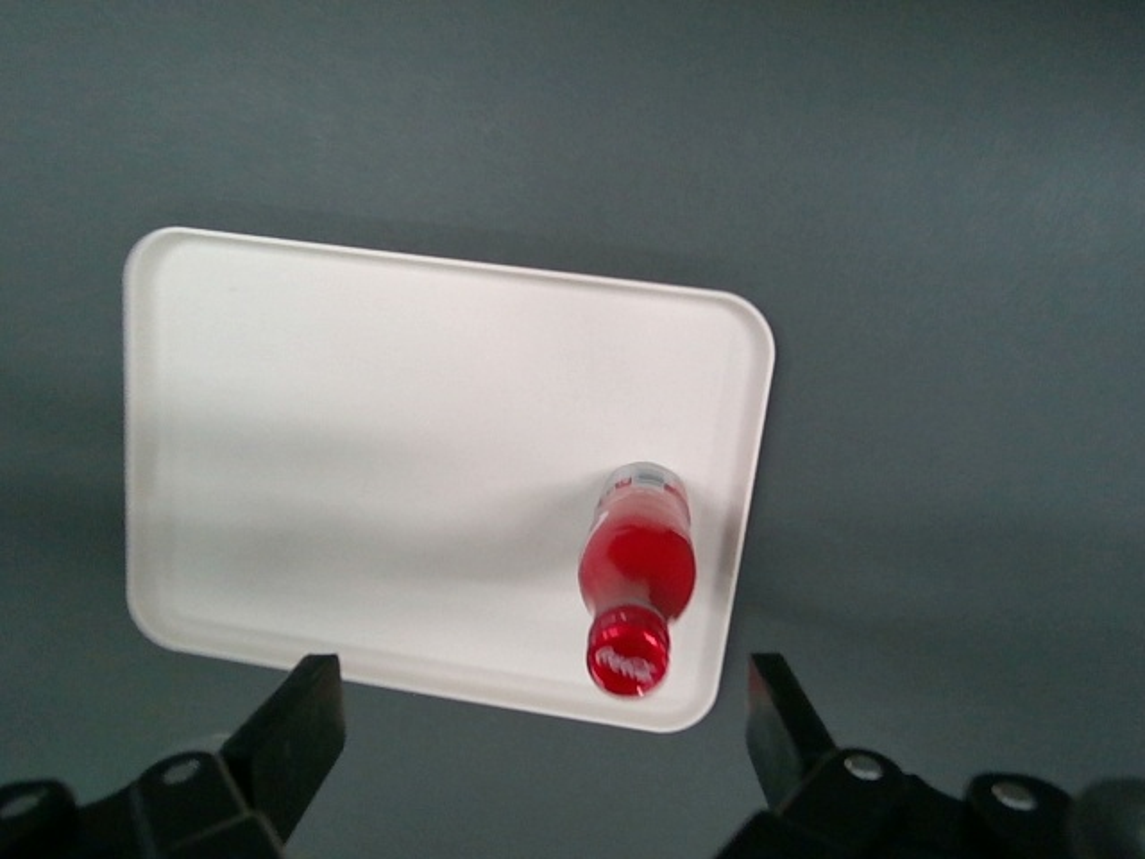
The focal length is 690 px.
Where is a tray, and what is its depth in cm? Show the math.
Position in the image: (376, 439)
Endpoints: (127, 441), (745, 518)
Span in pixels = √((745 − 127)² + (518 − 441)²) = 623 px
True span ≈ 37.7 cm
Distance = focal length × true span ÷ span in pixels = 690 × 37.7 ÷ 623 = 41.8 cm
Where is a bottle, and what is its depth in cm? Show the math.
Position in the image: (637, 562)
Endpoints: (580, 578), (695, 578)
Span in pixels = 695 − 580 = 115 px
True span ≈ 4.7 cm
Distance = focal length × true span ÷ span in pixels = 690 × 4.7 ÷ 115 = 28.2 cm
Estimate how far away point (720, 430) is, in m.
0.392
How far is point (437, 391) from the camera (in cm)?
40.1
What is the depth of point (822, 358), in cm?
38.3
